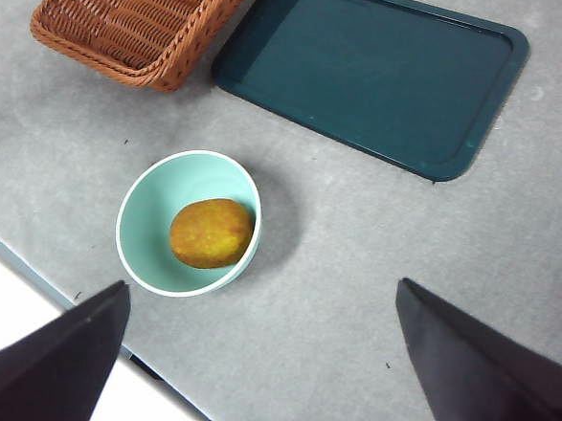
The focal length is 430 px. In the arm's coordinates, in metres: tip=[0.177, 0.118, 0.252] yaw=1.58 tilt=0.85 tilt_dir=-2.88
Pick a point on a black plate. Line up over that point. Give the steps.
Black plate: at (370, 68)
Where the gripper would land: (345, 359)
Offset right in the image ~ 0.044 m
Offset up in the image ~ 0.258 m
Image right, in the arm's axes = (cos(yaw), sin(yaw)) = (cos(1.58), sin(1.58)) = (-0.009, 1.000)
Image up, in the arm's axes = (-sin(yaw), cos(yaw)) = (-1.000, -0.009)
Move = offset right * image right + offset up * image up = 0.044 * (-0.009, 1.000) + 0.258 * (-1.000, -0.009) = (-0.258, 0.042) m
Target = tip + move = (0.177, 0.118) + (-0.258, 0.042) = (-0.081, 0.160) m
Distance to move = sqrt((-0.258)**2 + 0.042**2) = 0.261 m
Already lined up (within 0.02 m)? 0.261 >= 0.02, so no
